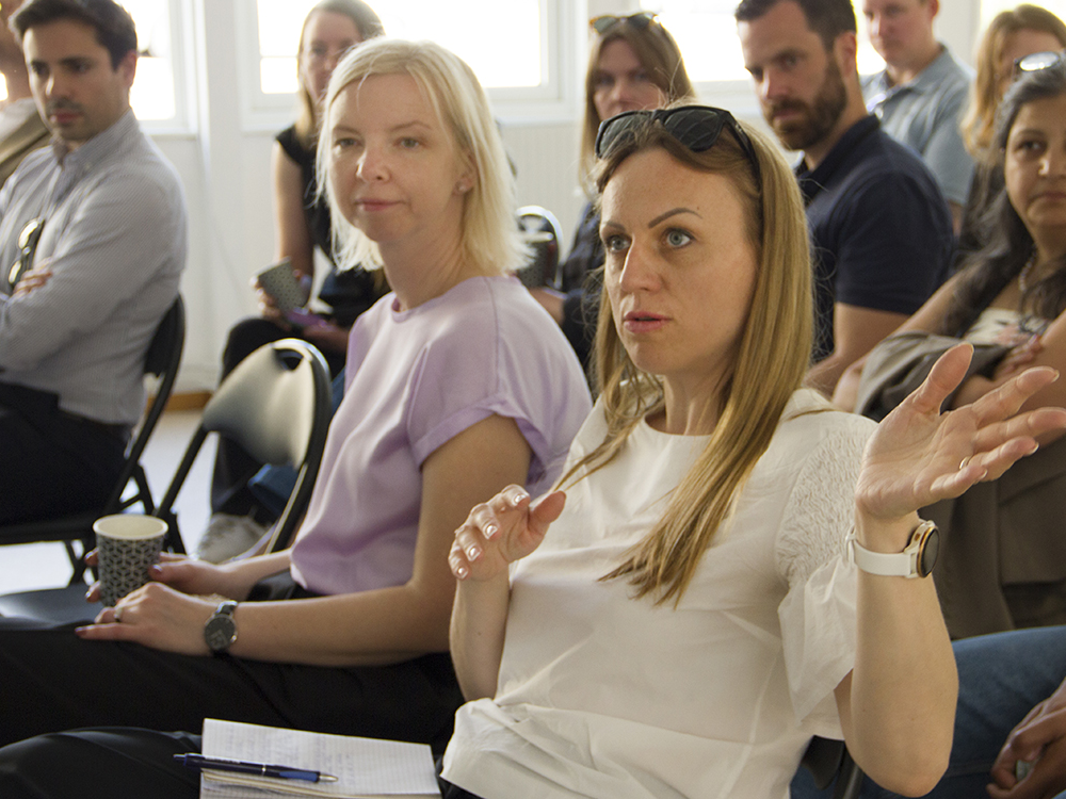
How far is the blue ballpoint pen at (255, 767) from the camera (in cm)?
116.1
